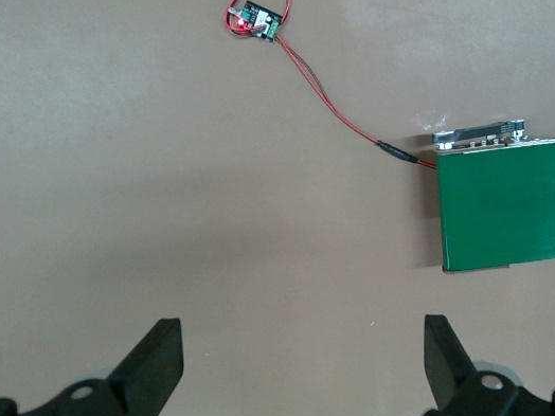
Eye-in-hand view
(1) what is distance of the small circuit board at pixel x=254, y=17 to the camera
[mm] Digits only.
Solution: 510
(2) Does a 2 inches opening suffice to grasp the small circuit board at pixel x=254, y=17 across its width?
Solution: yes
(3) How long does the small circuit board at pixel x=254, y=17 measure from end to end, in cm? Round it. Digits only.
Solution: 5
